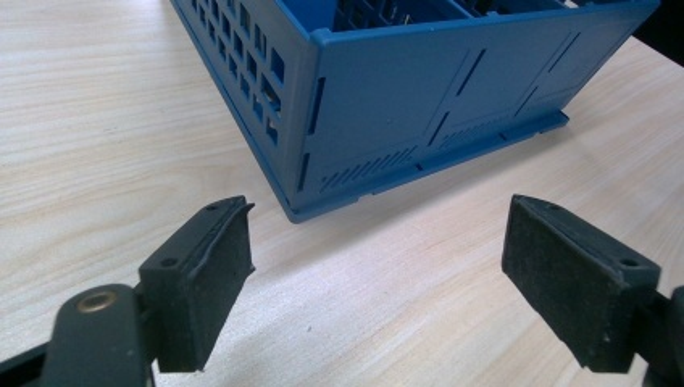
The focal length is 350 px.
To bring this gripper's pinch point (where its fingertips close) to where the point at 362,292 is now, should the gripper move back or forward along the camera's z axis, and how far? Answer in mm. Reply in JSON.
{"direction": "forward", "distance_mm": 48}

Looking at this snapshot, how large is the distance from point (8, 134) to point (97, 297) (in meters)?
0.17

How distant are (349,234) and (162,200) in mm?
92

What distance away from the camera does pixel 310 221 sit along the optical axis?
0.584 ft

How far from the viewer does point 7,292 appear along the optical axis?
0.426ft

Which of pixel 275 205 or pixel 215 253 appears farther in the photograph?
pixel 275 205

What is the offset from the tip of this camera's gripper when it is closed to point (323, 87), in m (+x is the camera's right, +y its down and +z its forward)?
(-0.016, -0.043, 0.004)

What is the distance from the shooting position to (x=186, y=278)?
2.54 inches

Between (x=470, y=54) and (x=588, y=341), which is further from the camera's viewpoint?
(x=470, y=54)

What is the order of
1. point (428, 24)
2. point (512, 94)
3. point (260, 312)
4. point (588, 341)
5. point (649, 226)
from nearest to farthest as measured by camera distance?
point (588, 341) < point (428, 24) < point (260, 312) < point (512, 94) < point (649, 226)

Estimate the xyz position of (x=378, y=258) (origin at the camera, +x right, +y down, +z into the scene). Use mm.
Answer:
(18, 32, 174)

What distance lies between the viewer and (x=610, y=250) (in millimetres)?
69

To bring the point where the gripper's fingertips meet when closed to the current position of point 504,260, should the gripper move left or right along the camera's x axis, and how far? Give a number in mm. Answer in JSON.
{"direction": "right", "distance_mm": 36}

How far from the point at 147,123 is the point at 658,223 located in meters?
0.34

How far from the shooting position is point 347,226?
18.2 centimetres

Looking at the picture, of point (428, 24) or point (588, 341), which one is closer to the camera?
point (588, 341)

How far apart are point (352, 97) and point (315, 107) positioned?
16 mm

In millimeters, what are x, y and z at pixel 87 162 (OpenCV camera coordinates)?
(-124, -15, 170)

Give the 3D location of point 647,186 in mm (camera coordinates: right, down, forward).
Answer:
(234, -6, 266)

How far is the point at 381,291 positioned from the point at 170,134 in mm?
139

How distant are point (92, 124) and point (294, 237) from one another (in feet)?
0.40

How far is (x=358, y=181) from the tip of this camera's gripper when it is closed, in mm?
74

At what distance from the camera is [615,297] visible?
62 millimetres

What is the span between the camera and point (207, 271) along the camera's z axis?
0.07 metres

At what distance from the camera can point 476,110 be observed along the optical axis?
0.646ft

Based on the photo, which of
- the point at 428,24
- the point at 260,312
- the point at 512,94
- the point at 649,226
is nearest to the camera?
the point at 428,24

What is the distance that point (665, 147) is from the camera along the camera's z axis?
0.31 meters
